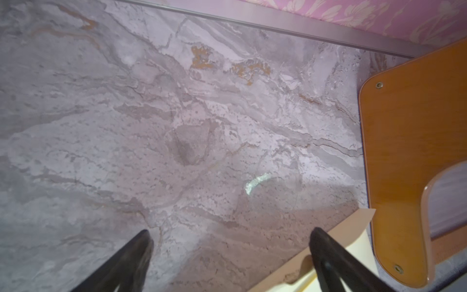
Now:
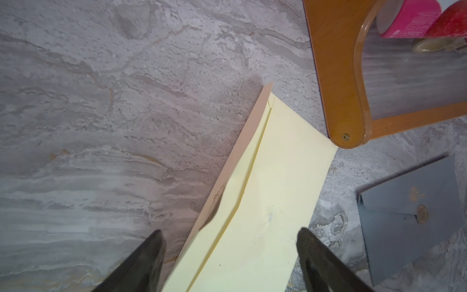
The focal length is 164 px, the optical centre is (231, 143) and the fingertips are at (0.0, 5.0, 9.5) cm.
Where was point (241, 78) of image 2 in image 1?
[294, 198]
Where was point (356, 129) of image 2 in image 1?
[414, 269]
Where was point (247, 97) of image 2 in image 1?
[298, 219]
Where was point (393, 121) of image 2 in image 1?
[443, 244]
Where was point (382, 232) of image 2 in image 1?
out of view
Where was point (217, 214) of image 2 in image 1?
out of view
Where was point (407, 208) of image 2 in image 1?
out of view
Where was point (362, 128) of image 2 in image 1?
[423, 275]
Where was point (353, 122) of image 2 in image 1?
[410, 259]
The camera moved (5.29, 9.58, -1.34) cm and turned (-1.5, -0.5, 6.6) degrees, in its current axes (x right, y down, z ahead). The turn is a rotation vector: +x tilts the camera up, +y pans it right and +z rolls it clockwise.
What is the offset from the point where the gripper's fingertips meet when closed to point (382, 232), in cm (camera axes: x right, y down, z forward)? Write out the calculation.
In image 1: out of view, so can't triangulate
Estimated depth ≈ 20.6 cm
Right of the camera ≈ 19.1 cm
Down from the camera ≈ 10.5 cm
Offset = (right, down, depth) - fingertips = (19.1, 10.5, 20.6) - (0.0, 5.0, 9.5) = (19.1, 5.5, 11.1) cm
Between the fingers? no
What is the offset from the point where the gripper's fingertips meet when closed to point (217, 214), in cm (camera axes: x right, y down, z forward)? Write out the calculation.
In image 1: out of view, so can't triangulate
Estimated depth ≈ 14.3 cm
Right of the camera ≈ -1.2 cm
Down from the camera ≈ 5.8 cm
Offset = (right, down, depth) - fingertips = (-1.2, 5.8, 14.3) - (0.0, 5.0, 9.5) = (-1.2, 0.8, 4.8) cm
Between the fingers? no
